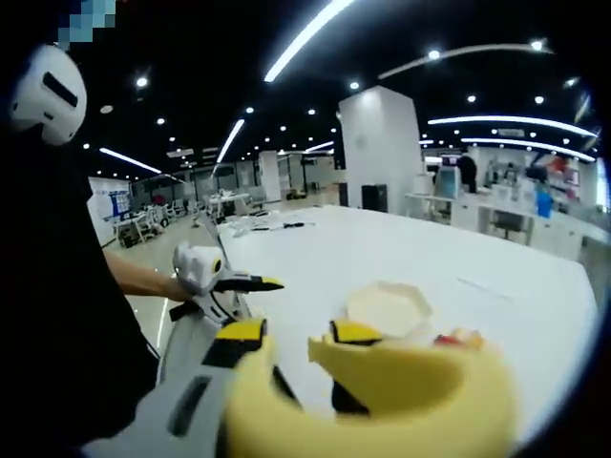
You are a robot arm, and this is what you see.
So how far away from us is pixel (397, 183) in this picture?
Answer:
282.9 cm
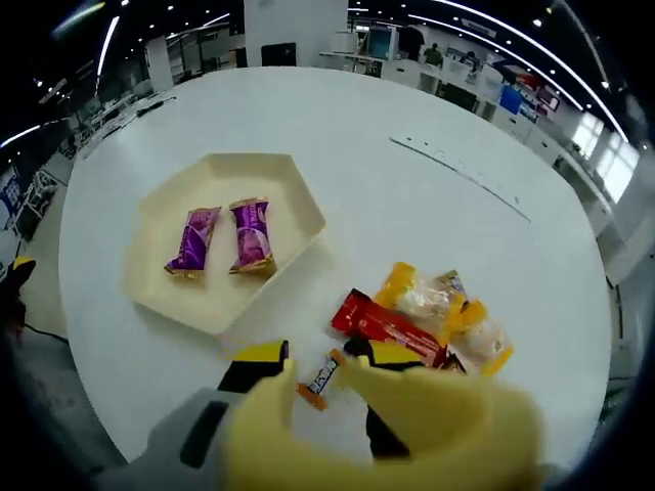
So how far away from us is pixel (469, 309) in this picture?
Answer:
14.9 cm
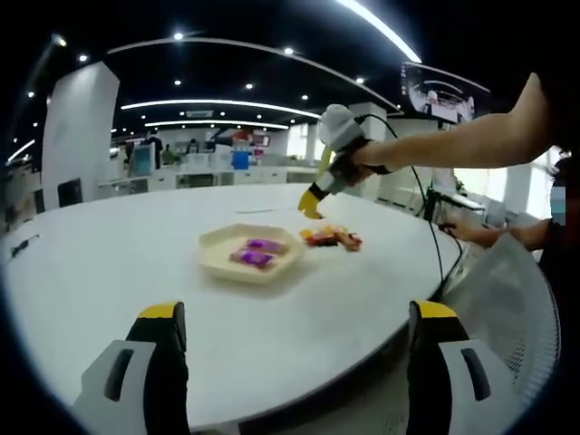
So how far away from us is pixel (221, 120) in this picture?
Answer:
512.6 cm
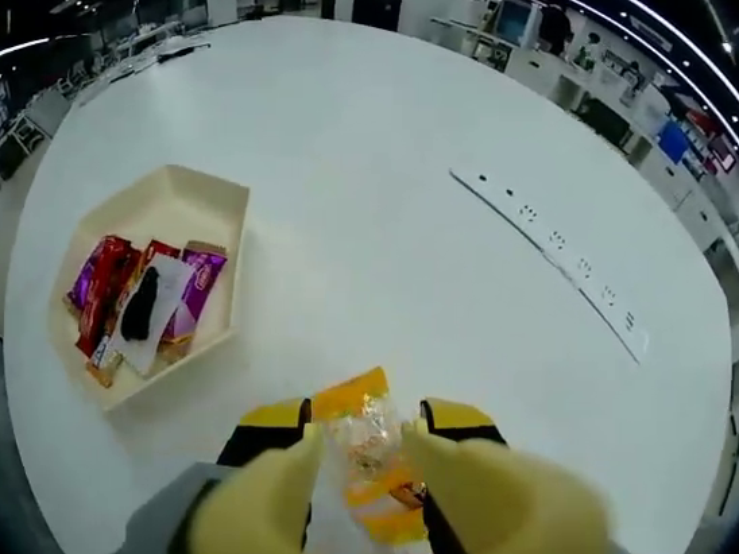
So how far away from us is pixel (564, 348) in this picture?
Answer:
18.5 cm
